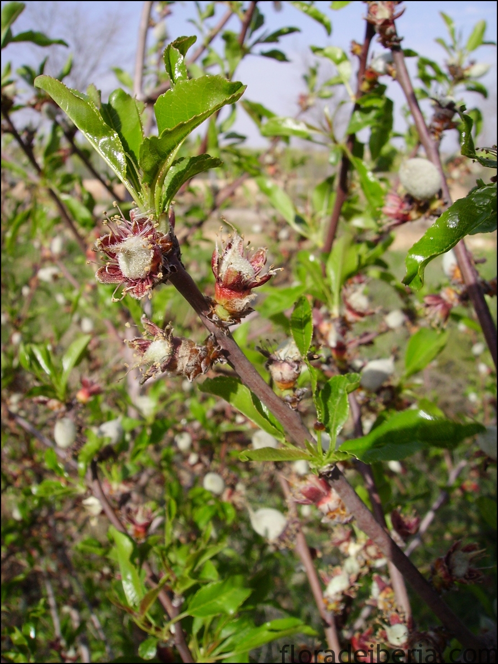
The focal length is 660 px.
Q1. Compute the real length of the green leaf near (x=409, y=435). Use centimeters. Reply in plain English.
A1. I'd put the green leaf near (x=409, y=435) at 2.9 centimeters.

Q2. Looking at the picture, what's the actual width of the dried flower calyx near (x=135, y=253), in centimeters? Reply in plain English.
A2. Probably around 1.7 centimeters.

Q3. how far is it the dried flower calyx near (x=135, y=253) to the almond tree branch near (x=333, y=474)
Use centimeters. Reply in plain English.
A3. Somewhere around 6.5 centimeters.

